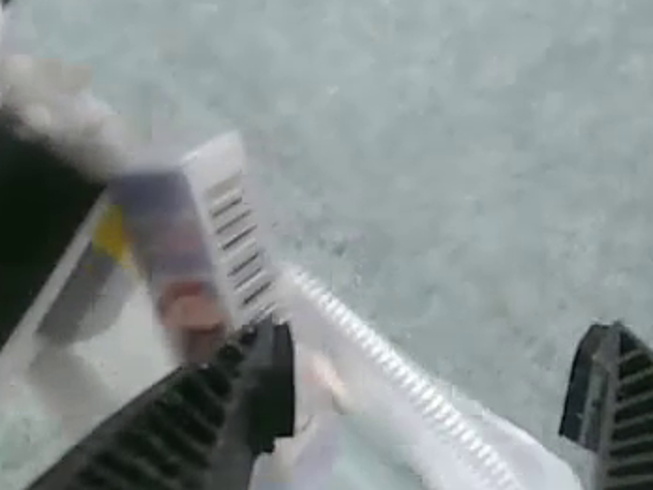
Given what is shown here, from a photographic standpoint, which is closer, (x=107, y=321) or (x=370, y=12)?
(x=107, y=321)

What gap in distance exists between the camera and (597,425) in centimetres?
11.2

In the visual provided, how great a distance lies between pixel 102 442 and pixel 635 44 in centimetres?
39.3

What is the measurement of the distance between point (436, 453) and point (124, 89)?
1.049ft

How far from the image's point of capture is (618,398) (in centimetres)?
11.3

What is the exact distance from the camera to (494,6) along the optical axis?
44.4 centimetres

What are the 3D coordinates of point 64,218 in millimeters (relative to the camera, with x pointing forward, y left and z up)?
(130, 40, 4)

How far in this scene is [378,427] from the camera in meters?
0.152

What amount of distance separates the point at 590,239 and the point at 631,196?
0.032 m

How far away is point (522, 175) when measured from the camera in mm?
389

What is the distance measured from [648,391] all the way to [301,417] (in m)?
0.062

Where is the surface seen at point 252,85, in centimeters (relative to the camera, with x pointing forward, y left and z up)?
(42.0, 3.7, 7.9)

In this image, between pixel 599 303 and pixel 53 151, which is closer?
pixel 53 151

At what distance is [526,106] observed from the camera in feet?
1.344

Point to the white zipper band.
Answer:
(363,348)

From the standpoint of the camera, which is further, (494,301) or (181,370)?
(494,301)

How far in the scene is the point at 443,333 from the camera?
34.9 cm

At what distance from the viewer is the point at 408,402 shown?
14.8 cm
